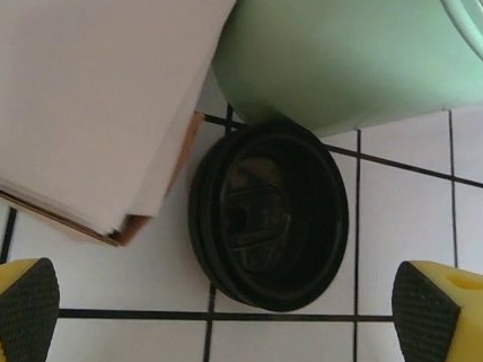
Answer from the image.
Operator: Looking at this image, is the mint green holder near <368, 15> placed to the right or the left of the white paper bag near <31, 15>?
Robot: right
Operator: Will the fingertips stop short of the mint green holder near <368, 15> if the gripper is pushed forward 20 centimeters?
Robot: No.
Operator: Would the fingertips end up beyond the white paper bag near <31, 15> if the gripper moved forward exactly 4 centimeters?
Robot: No.
